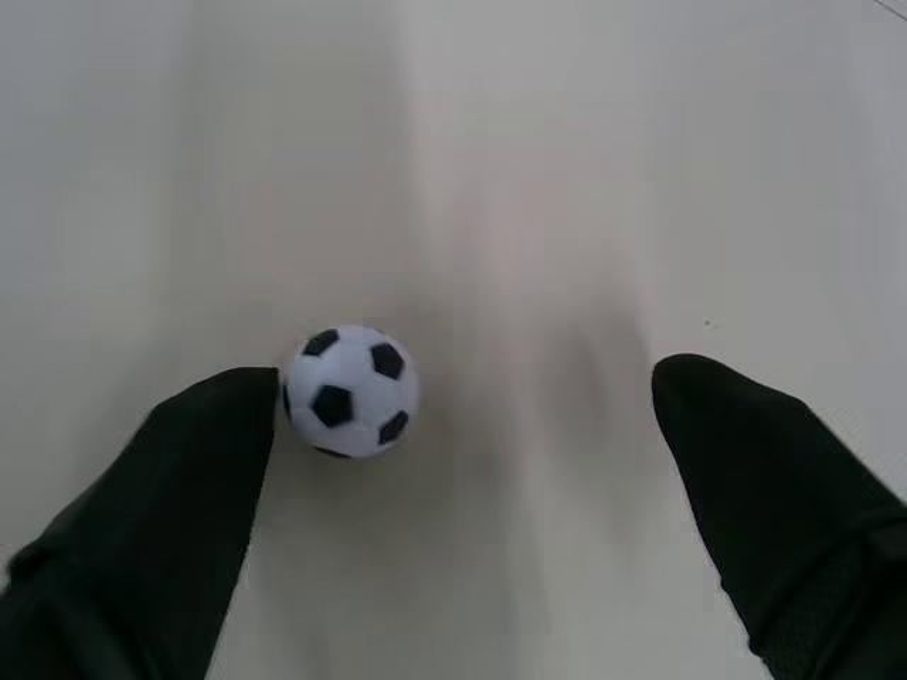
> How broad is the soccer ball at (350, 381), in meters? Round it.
Looks like 0.02 m.
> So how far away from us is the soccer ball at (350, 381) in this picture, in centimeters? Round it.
I'd estimate 9 cm.
